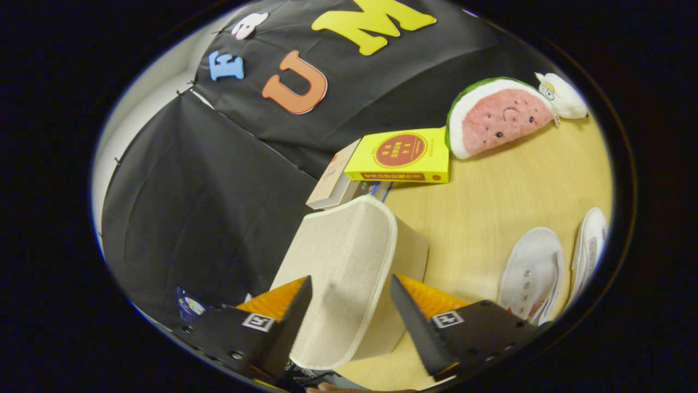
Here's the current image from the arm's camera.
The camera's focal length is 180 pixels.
Estimate how far from the lens the desk seen at (491, 207) is.
a: 9.3 inches b: 34.4 inches c: 17.9 inches
a
Depth reading at the box seen at (406, 248)?
a: 4.0 inches b: 8.6 inches c: 18.4 inches
b
Give an estimate of the distance between point (242, 228) and the box seen at (406, 248).
a: 37.7 inches b: 21.8 inches c: 12.6 inches
a
Taking point (369, 138) as the closer one, how much farther is point (299, 115)?
a: 24.1 inches b: 8.0 inches c: 13.9 inches
b
checking depth order, point (262, 272) or point (489, 261) nearer the camera?
a: point (262, 272) b: point (489, 261)
b
Depth estimate for point (311, 199), please.
a: 12.9 inches b: 7.5 inches c: 4.4 inches d: 22.1 inches
d
